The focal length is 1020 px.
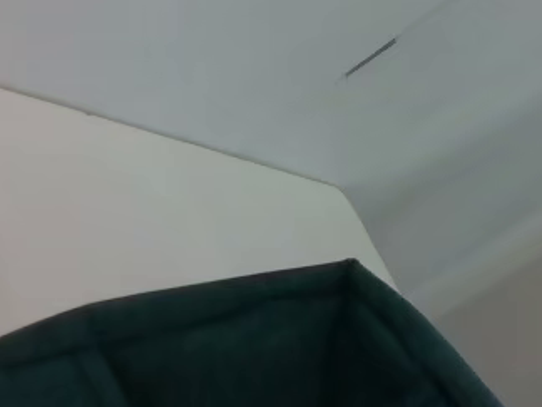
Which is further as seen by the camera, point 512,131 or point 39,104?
point 512,131

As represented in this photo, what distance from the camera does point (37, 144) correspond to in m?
0.527

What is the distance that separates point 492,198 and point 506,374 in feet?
1.743

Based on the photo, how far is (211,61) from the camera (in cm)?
59.2

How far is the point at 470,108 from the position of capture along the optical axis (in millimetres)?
861

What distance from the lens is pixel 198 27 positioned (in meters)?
0.553

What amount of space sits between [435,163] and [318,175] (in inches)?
6.37

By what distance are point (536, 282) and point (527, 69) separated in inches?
32.62

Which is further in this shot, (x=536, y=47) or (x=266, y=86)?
(x=536, y=47)

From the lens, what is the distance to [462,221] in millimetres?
1198

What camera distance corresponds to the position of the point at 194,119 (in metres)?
0.653

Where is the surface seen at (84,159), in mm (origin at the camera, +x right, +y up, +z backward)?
(-100, 24, -557)

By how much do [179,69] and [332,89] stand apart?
0.149 m

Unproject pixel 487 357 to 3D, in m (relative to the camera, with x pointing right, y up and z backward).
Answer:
(0.346, -0.247, -1.622)

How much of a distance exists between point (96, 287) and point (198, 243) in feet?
0.401

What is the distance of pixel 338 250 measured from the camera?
0.809 metres

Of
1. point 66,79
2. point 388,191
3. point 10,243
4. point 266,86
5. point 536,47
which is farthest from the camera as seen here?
point 388,191

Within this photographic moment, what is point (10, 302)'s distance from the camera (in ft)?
1.457

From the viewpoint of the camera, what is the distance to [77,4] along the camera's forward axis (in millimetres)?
489

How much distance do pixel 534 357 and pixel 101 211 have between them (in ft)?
3.895

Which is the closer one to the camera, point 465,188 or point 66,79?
point 66,79

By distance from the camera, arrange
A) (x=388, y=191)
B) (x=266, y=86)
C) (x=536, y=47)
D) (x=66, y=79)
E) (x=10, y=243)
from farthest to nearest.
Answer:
(x=388, y=191) → (x=536, y=47) → (x=266, y=86) → (x=66, y=79) → (x=10, y=243)

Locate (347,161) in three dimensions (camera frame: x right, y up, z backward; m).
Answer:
(0.063, 0.035, -0.846)
